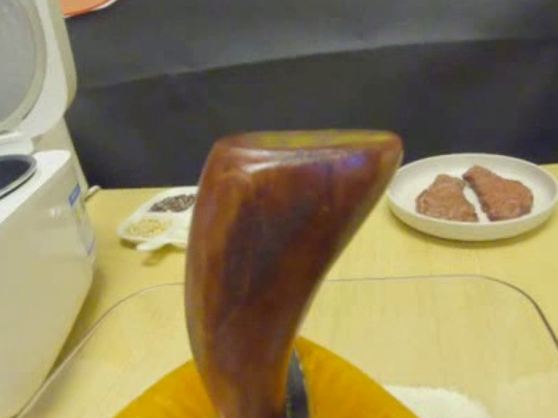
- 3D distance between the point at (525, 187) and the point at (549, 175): 1.5 in
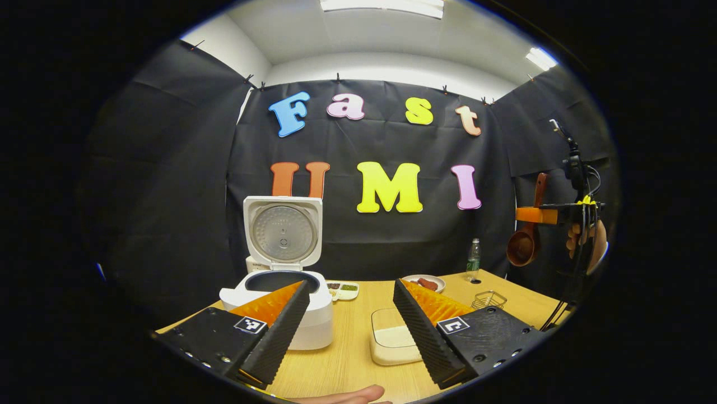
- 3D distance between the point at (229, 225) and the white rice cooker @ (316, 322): 34.7 in
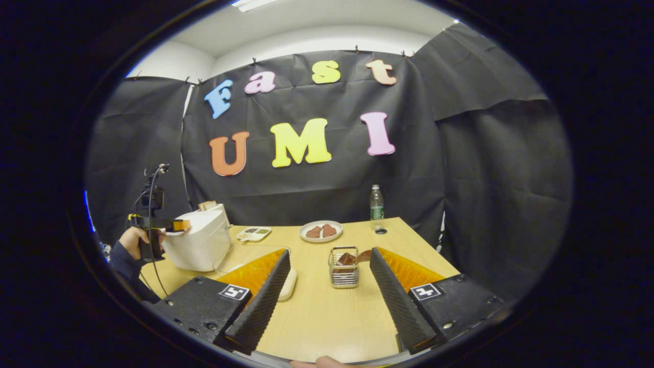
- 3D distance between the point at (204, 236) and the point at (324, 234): 19.3 in
